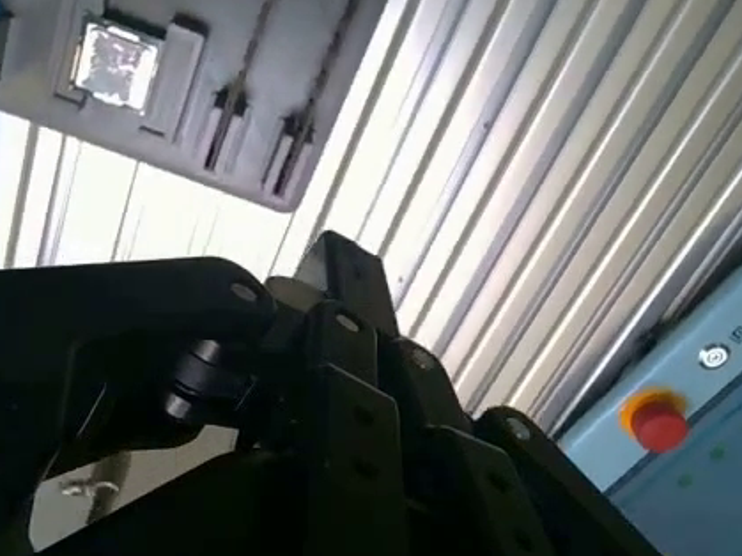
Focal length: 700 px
[INFO] the red button est. width: 1.1 inches
[INFO] the red button camera depth: 15.6 inches
